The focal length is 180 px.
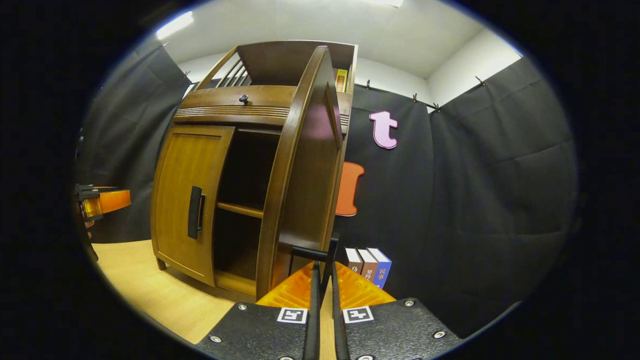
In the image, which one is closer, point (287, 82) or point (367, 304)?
point (367, 304)

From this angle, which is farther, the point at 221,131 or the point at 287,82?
the point at 287,82

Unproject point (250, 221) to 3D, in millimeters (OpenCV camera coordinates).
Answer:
(-348, 233, 781)

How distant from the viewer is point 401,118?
1.052 metres

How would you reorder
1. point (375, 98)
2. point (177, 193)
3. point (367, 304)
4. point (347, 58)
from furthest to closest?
point (375, 98)
point (347, 58)
point (177, 193)
point (367, 304)

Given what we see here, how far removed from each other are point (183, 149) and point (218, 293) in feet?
1.948

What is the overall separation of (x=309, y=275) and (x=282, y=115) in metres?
0.418

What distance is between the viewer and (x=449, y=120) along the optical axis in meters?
0.955

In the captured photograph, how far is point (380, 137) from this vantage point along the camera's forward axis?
3.339ft

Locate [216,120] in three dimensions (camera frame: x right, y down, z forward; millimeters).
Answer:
(-303, -201, 405)

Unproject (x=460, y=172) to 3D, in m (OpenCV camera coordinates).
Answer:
(0.910, -0.062, 0.824)

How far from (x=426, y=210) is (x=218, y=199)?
42.97 inches

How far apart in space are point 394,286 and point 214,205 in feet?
3.701

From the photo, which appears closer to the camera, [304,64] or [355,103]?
[304,64]

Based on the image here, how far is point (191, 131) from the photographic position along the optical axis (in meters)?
0.405

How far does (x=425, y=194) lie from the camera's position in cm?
93.7

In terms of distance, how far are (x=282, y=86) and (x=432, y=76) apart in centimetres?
253.2

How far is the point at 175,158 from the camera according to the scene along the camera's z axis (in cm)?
39.5

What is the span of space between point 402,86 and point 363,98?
1.148m

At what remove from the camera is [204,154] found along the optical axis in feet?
1.330

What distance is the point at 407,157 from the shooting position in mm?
992

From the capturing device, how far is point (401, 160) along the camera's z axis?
0.988 m

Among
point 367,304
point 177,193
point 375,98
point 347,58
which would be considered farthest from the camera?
point 375,98
